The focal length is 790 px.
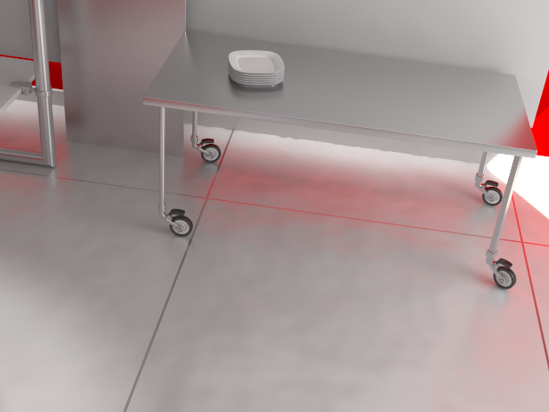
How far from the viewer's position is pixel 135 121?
3989mm

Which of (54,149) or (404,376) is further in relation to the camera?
(54,149)

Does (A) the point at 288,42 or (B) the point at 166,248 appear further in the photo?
(A) the point at 288,42

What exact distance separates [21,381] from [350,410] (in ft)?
3.70

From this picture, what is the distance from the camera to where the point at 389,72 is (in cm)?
349

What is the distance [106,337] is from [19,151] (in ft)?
4.30

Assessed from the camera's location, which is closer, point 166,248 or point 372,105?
point 372,105

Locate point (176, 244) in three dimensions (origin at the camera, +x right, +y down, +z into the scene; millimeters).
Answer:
(-421, 165, 3473)

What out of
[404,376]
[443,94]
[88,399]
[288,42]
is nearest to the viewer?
[88,399]

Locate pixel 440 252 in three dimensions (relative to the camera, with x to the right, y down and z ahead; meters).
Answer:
(0.75, 0.21, 3.56)

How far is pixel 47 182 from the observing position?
12.4ft

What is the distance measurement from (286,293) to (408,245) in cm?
67

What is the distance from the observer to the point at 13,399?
2.73 m

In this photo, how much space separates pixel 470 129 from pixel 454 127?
0.21ft

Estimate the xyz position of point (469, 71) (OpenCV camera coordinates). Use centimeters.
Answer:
(90, -62, 357)

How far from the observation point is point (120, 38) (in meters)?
3.75

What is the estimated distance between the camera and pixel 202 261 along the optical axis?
3.39 m

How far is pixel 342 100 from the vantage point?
10.6 ft

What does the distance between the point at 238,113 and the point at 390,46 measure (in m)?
0.96

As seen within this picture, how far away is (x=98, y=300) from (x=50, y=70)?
1.69 m

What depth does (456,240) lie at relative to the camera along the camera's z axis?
3644 millimetres

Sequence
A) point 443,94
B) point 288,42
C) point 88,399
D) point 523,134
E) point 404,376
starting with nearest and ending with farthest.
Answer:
point 88,399
point 404,376
point 523,134
point 443,94
point 288,42

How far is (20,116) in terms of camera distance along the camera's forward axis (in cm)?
428
